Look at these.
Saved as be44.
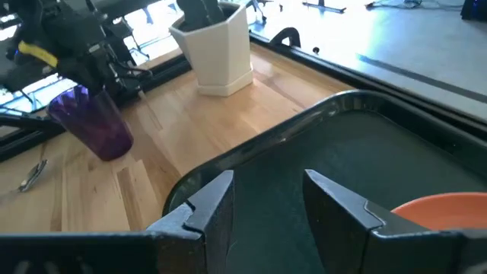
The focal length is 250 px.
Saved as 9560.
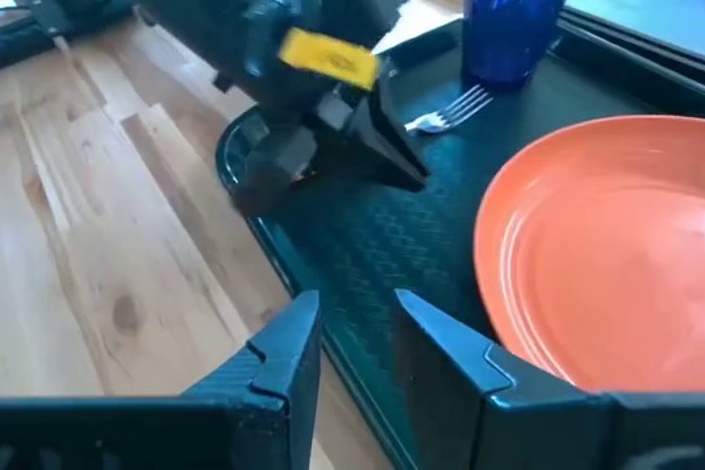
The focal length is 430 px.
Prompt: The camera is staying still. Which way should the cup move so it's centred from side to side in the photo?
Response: left

